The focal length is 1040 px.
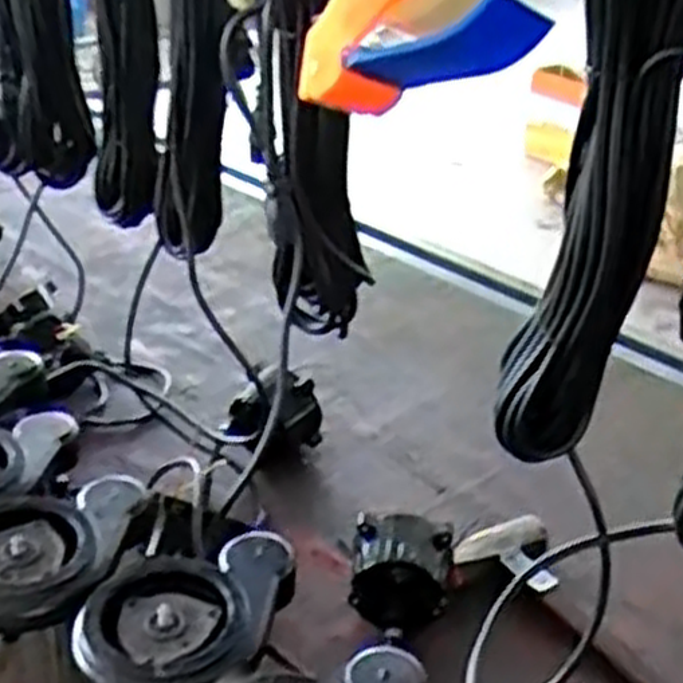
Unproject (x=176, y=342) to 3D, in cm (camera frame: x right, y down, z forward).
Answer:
(-22.1, 0.1, 139.7)

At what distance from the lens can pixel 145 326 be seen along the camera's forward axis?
4.757 ft

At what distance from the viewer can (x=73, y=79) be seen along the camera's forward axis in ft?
3.56

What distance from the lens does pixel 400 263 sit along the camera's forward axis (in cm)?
174.8

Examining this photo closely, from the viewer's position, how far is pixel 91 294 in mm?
1606

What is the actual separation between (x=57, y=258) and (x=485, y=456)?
2.485 feet

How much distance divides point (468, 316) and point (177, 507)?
78.2 centimetres

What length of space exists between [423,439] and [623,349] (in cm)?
32.0

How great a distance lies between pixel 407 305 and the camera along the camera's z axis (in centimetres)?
157.2

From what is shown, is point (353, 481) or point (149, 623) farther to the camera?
point (353, 481)

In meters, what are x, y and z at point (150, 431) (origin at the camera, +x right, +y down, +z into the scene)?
(-0.221, 0.104, 1.217)

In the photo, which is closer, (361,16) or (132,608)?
(361,16)

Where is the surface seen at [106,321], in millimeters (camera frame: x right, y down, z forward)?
(-346, -30, 1538)

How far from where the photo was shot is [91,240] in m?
1.66

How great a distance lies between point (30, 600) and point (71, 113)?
1.882ft

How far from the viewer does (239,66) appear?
84.4 centimetres

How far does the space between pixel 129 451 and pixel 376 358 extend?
1.215 ft

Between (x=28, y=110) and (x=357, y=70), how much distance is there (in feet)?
1.83

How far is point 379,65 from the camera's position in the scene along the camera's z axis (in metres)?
0.61

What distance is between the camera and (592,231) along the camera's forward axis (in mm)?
587

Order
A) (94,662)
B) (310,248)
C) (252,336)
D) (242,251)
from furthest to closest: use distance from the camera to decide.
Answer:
(242,251), (252,336), (310,248), (94,662)

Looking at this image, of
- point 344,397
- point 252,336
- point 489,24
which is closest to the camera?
point 489,24

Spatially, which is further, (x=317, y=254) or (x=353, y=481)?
(x=353, y=481)
